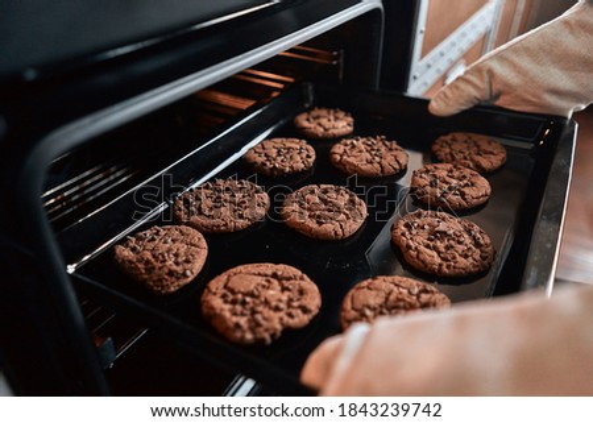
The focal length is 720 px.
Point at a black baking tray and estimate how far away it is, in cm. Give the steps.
Position in the image: (352, 251)
Opposite edges: (95, 294), (569, 152)
Size in the image = √((569 - 95)² + (294 - 152)²) = 495 px
Real size ≈ 40.4 cm
Depth = focal length × real size / size in the image = 720 × 40.4 / 495 = 58.8 cm
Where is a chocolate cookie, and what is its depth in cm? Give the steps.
Position in the image: (260, 302)
Opposite edges: (202, 309), (320, 295)
Size in the image = √((320 - 202)² + (309 - 295)²) = 119 px
Real size ≈ 8.3 cm
Depth = focal length × real size / size in the image = 720 × 8.3 / 119 = 50.2 cm
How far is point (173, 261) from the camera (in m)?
0.529
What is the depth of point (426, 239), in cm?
56.2
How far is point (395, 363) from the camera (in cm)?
37.2
